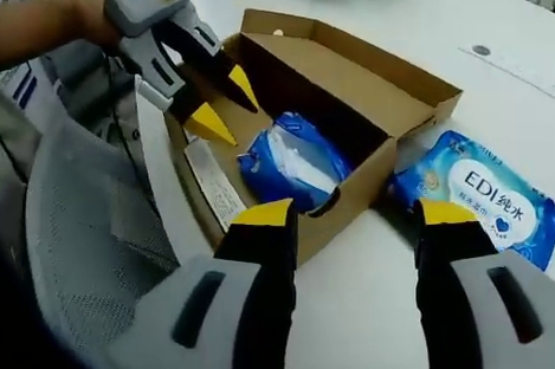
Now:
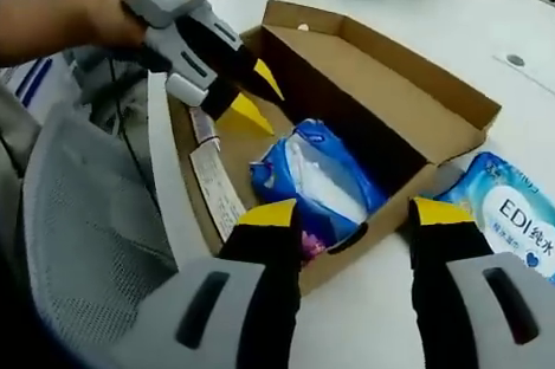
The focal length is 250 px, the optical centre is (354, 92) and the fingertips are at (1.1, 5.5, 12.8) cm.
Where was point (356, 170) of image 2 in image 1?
[329, 150]
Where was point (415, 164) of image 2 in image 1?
[379, 140]
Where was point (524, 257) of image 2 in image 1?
[494, 222]
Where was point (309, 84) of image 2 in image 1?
[286, 82]
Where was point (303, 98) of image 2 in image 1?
[281, 94]
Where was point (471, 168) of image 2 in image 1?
[436, 146]
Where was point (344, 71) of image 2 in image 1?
[319, 70]
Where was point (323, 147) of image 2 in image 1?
[301, 134]
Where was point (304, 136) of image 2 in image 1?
[284, 127]
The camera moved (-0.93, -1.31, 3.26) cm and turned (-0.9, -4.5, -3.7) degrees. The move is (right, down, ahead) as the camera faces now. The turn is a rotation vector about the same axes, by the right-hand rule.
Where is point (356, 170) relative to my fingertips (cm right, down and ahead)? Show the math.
Same point in image 1: (329, 150)
Lens distortion: small
Corrected for the turn = (329, 150) rotated by (0.9, 4.5, 3.7) degrees = (345, 144)
Shift in y = 144 − 170 = -26 px
Pixels from centre = 144 − 92 = 52 px
Depth = (focal length × move down − pixels from centre × move ahead) / shift = (250 × (-1.31) − 52 × 3.26) / (-26) = (-327.5 − 169.52) / (-26) = -497.02 / (-26) = 19.1 cm
Right of the camera ≈ 0.2 cm
Down from the camera ≈ 6.2 cm
From the fingertips = (right, down, depth) − fingertips = (0.2, 6.2, 19.1) − (1.1, 5.5, 12.8) = (-0.9, 0.7, 6.3) cm
Between the fingers? no
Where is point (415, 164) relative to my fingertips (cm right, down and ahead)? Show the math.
Same point in image 1: (379, 140)
Lens distortion: too large to triangulate
Depth ≈ 17.1 cm
Right of the camera ≈ 4.5 cm
Down from the camera ≈ 5.3 cm
From the fingertips = (right, down, depth) − fingertips = (4.5, 5.3, 17.1) − (1.1, 5.5, 12.8) = (3.4, -0.2, 4.3) cm
Between the fingers? no
